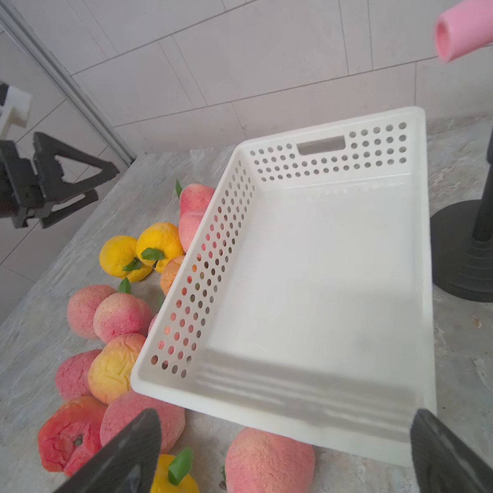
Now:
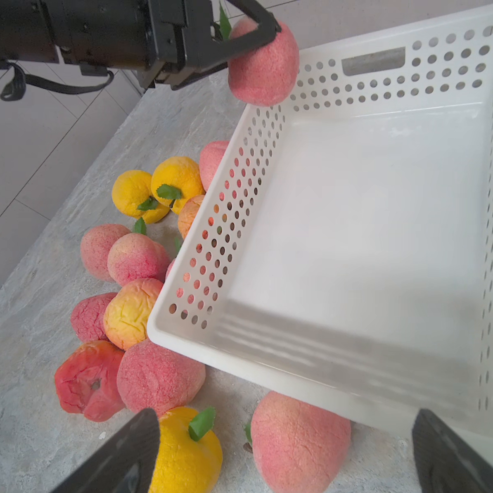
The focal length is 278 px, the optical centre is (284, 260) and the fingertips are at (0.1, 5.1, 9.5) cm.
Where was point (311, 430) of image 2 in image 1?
[276, 459]
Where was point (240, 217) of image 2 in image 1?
[217, 274]
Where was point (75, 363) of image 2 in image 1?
[59, 419]
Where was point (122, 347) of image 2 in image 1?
[105, 400]
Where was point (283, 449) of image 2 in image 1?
[251, 478]
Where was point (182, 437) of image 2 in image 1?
[162, 481]
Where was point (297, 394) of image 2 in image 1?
[268, 427]
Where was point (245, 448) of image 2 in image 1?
[221, 486]
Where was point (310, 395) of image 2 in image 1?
[280, 427]
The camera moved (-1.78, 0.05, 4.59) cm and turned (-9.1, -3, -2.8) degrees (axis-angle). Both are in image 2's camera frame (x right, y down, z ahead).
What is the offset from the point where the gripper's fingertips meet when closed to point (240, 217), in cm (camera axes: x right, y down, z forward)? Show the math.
Same point in image 1: (217, 274)
Lens distortion: small, but non-square pixels can throw off triangulation
Depth by eye: about 33.2 cm
Right of the camera: about -5.1 cm
Down from the camera: about -4.8 cm
Offset = (right, down, depth) - fingertips = (-5.1, -4.8, 33.2) - (0.1, 5.1, 9.5) = (-5.2, -9.9, 23.7) cm
If I closed now, would that point be between the fingertips? no
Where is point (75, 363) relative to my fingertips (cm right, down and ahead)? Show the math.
Same point in image 1: (59, 419)
Lens distortion: small, but non-square pixels can throw off triangulation
Depth by eye: about 26.7 cm
Right of the camera: about -20.0 cm
Down from the camera: about 9.1 cm
Offset = (right, down, depth) - fingertips = (-20.0, 9.1, 26.7) - (0.1, 5.1, 9.5) = (-20.1, 4.0, 17.2) cm
If I closed now, would that point be between the fingertips? no
